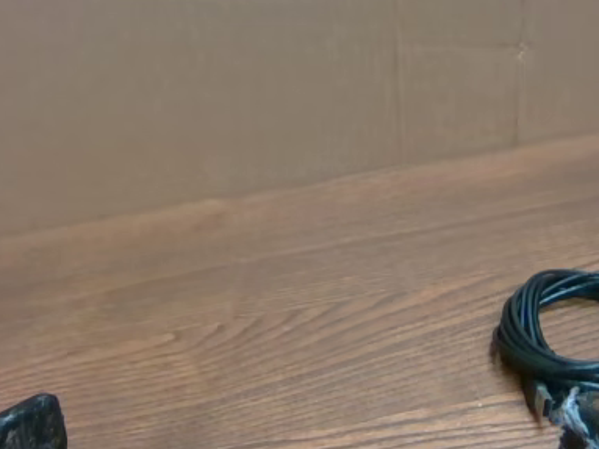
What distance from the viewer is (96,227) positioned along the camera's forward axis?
610 millimetres

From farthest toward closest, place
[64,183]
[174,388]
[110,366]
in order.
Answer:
[64,183]
[110,366]
[174,388]

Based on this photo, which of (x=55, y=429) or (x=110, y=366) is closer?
(x=55, y=429)

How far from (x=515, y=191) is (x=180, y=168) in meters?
0.38

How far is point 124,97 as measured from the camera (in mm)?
577

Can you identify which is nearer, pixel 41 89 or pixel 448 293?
pixel 448 293

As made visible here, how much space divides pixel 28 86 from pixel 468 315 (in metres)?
0.51

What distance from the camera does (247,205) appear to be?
0.60 m

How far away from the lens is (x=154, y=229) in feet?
1.90

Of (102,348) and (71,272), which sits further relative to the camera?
(71,272)

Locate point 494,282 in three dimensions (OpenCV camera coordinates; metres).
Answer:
(0.155, 0.046, 0.395)

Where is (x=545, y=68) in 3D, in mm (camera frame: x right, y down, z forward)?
(291, -185, 595)

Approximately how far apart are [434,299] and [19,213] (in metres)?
0.51

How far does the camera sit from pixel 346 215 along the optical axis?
0.54 m

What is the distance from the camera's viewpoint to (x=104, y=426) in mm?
328

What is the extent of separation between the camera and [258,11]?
549 millimetres

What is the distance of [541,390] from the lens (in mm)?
280

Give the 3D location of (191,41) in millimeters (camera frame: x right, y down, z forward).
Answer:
(-115, -196, 557)

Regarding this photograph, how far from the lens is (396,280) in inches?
16.49

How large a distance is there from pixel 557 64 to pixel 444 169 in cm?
18.2

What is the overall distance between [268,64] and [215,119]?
0.09 meters

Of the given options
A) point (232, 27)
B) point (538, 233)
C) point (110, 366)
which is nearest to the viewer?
point (110, 366)

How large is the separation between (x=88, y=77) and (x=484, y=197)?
443 millimetres
